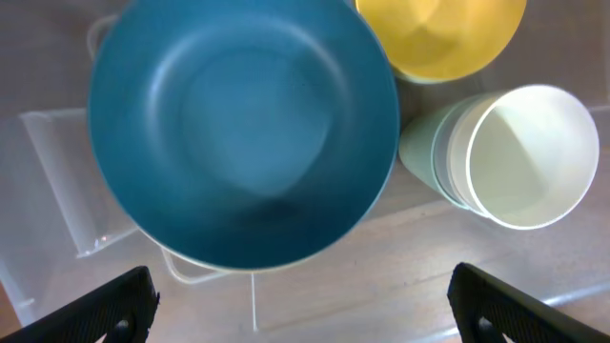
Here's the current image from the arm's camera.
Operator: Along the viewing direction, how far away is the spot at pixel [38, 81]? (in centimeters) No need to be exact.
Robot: 26 centimeters
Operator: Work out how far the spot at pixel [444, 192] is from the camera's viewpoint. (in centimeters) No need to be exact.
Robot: 20 centimeters
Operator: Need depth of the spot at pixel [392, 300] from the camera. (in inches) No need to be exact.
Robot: 12 inches
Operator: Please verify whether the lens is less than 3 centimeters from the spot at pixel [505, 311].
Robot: nope
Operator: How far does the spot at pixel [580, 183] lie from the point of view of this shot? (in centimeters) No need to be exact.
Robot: 17 centimeters
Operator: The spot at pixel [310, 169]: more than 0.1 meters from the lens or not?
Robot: yep
